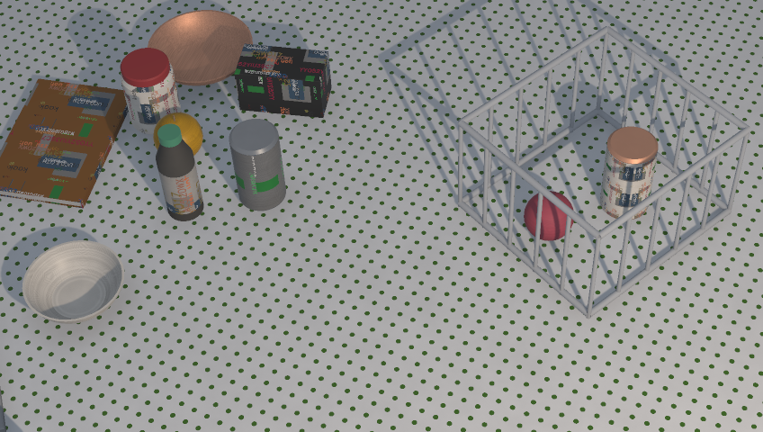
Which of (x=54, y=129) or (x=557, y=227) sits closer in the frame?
(x=557, y=227)

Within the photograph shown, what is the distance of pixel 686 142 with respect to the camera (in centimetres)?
200.3

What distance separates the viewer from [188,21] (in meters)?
2.164

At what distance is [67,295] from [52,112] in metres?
0.334

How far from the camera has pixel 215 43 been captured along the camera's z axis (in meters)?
2.163

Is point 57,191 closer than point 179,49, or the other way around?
point 57,191

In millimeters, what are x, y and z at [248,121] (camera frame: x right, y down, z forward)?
(-177, -126, 1891)

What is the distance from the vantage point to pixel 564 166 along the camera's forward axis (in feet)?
6.505

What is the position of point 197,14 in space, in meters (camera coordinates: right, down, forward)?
(-0.281, -0.307, 2.163)

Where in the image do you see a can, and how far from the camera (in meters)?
(628, 170), 1.835 meters

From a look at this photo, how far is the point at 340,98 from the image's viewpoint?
2.084 metres

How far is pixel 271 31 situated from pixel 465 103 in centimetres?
33.7

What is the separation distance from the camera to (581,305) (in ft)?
5.955

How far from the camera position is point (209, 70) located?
2126mm

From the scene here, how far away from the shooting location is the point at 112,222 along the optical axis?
6.387 feet

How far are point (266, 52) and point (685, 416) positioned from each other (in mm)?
787

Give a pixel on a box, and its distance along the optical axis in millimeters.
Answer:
(283,80), 2012 millimeters

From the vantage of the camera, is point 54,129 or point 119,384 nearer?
point 119,384

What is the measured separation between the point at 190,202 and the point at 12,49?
46.9 centimetres
